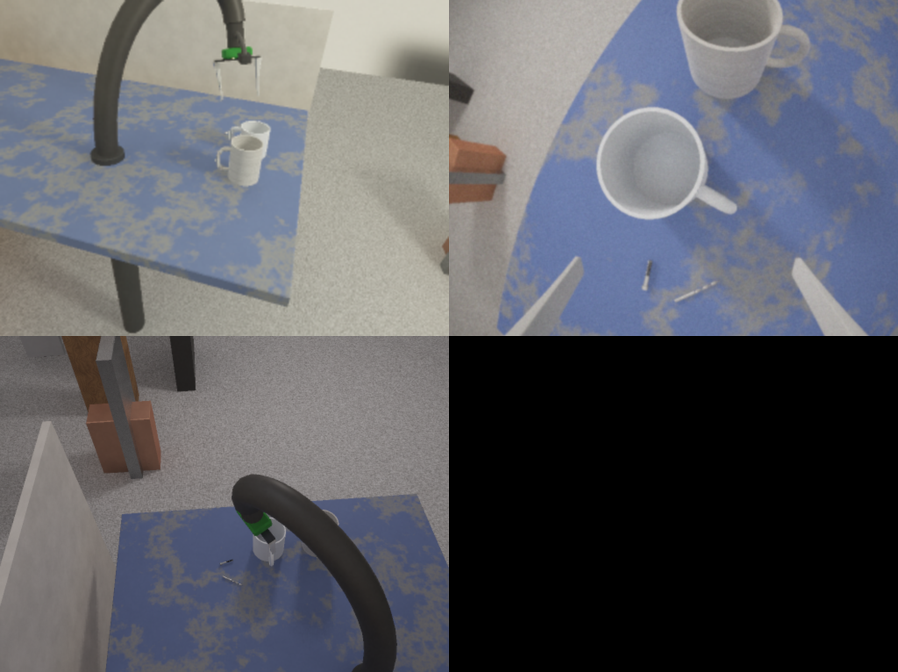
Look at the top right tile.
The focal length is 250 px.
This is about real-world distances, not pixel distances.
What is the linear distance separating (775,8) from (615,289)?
1.112 ft

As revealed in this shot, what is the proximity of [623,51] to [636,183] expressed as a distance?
17.0cm

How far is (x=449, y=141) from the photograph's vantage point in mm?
949

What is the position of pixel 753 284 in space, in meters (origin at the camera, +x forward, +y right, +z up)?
(0.245, 0.089, -0.131)

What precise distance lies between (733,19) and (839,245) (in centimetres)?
28.0

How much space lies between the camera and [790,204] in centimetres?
24.4

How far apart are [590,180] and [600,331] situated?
0.673 ft

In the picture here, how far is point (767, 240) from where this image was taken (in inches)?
9.67

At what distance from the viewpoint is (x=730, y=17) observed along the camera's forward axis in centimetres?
22.1

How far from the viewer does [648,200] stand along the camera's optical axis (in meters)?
0.261

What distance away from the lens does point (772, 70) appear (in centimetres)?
25.6

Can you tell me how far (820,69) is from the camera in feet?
0.806

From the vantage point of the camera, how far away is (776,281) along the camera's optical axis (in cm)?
24.0

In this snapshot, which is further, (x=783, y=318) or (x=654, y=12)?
(x=654, y=12)

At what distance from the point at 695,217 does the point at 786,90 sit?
7.03 inches

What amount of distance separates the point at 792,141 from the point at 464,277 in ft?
7.792

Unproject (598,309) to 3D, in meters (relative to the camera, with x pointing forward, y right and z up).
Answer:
(0.274, -0.101, -0.183)

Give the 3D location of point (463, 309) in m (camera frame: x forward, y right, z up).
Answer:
(1.381, -1.947, -1.237)

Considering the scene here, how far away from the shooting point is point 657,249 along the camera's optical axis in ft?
0.870
